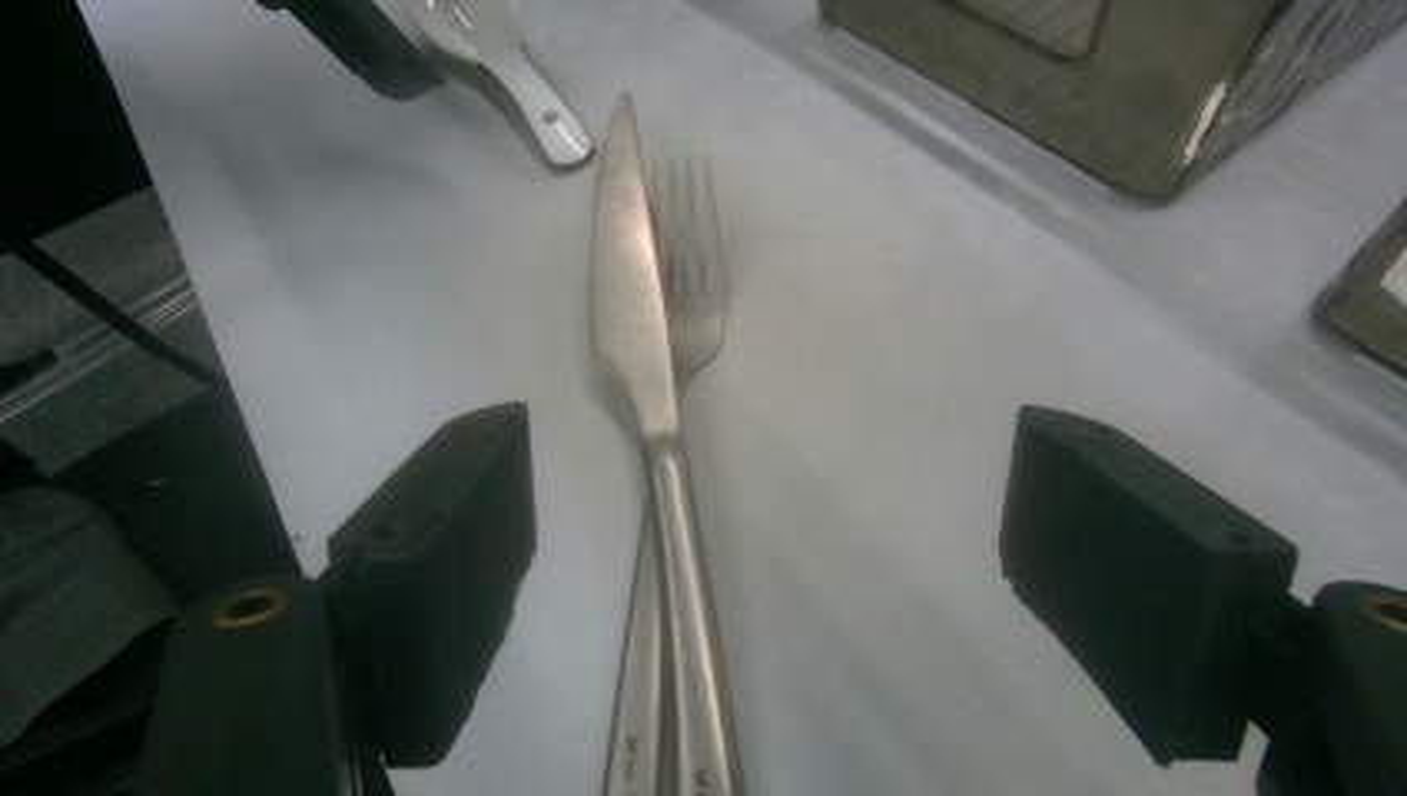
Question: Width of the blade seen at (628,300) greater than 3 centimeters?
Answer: No.

